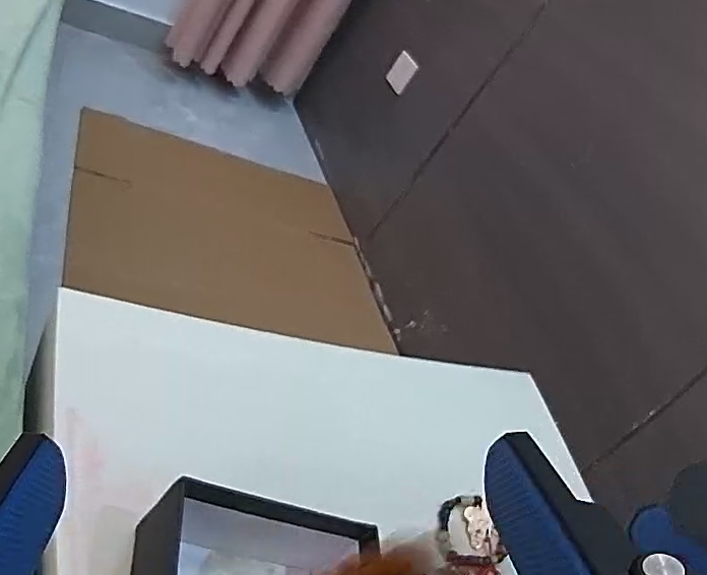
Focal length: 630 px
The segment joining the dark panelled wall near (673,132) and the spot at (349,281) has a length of 75 cm.
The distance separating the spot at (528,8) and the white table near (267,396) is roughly 107 cm.
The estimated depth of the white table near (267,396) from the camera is 39 cm.
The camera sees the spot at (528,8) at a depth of 115 cm.
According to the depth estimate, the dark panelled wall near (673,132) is 86 cm from the camera.
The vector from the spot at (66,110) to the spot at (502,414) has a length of 115 cm.
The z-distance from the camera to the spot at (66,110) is 124 cm.
